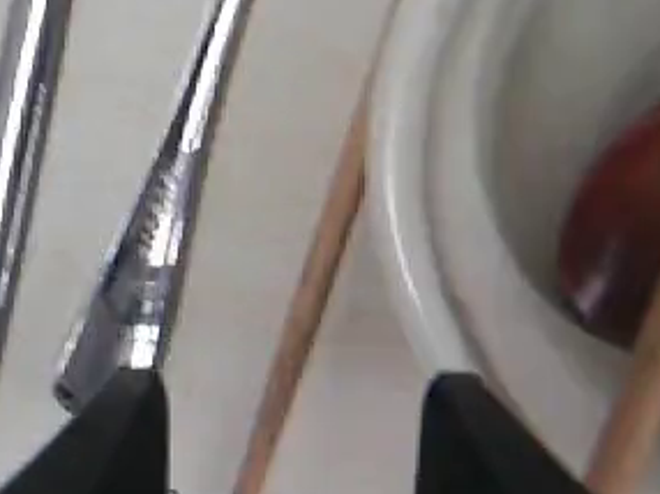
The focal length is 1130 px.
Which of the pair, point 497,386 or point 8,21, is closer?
point 497,386

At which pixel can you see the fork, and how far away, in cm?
[208,75], 21.9 cm

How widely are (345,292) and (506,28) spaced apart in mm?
61

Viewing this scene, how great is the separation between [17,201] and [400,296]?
91 millimetres

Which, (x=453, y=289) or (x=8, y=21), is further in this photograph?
(x=8, y=21)

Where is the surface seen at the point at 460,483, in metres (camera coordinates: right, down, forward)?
(0.011, 0.020, 0.100)

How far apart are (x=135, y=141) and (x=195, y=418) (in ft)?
0.19

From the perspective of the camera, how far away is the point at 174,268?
22.8 centimetres

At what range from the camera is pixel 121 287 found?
22.8 centimetres

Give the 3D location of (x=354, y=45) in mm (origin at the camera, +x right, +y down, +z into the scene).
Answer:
(5, -39, 218)

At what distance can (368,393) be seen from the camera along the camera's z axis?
0.23 metres

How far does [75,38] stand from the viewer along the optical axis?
8.64 inches

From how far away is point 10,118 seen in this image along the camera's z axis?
221 millimetres

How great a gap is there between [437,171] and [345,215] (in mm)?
36

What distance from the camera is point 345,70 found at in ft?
0.72

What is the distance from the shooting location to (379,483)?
236 mm

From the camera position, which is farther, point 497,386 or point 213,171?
point 213,171

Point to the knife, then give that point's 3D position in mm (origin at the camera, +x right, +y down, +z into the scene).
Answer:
(24, 75), at (-60, -34, 219)

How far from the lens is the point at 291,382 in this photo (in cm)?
23.1
